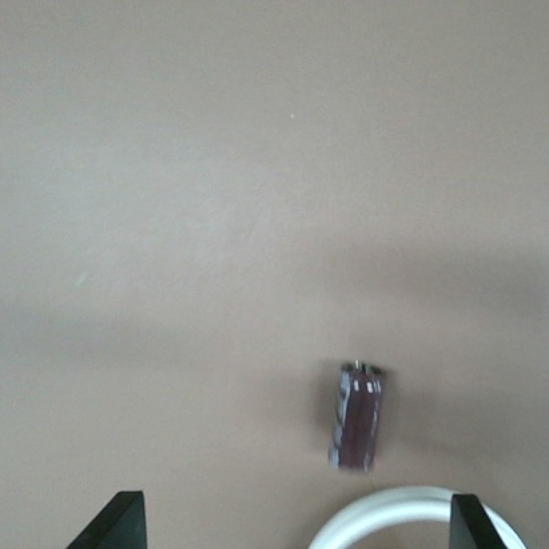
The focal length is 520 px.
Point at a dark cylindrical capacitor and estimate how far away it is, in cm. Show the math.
Pixel: (359, 394)
Opposite edges: (336, 413), (379, 418)
Apparent size = sqrt((379 - 336)^2 + (418 - 413)^2) = 43 px
Actual size: about 2.6 cm
Distance = focal length * actual size / apparent size = 520 * 2.6 / 43 = 31.4 cm
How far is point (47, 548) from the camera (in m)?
0.353
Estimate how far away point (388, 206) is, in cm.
31.3
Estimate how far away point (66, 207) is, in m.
0.319
